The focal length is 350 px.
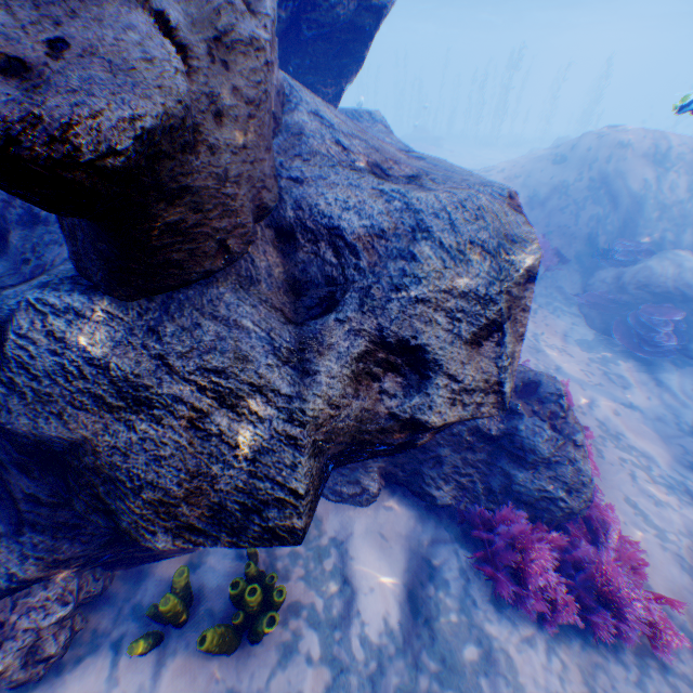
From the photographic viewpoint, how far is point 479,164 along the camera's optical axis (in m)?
26.2

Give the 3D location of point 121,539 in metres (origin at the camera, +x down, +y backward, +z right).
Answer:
(1.58, -2.83, -1.84)

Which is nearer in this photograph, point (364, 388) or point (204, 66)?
point (204, 66)

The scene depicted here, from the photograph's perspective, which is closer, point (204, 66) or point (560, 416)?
point (204, 66)

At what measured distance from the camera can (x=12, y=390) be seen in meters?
1.82

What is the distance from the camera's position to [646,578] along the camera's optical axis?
12.3 ft

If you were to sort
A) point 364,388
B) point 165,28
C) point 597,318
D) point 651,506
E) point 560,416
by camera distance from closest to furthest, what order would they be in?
point 165,28 → point 364,388 → point 560,416 → point 651,506 → point 597,318

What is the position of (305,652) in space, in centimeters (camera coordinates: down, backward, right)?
(272, -308, -36)

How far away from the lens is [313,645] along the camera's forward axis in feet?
10.2

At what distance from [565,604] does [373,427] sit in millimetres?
2761

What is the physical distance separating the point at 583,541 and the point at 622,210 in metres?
10.1

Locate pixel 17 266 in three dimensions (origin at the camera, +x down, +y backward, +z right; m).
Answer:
(-0.68, -2.96, -2.81)

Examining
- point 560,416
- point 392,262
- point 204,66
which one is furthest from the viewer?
point 560,416

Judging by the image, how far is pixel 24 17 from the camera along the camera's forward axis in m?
0.96

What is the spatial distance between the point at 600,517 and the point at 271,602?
375 cm

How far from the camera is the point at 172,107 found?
4.12 feet

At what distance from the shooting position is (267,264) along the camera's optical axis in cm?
247

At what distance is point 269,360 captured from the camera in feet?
6.64

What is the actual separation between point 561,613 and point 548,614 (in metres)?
0.14

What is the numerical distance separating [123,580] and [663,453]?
7783 millimetres

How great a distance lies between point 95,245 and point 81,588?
2907mm

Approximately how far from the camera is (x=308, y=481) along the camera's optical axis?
2033 millimetres

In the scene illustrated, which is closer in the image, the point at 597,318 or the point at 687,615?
the point at 687,615
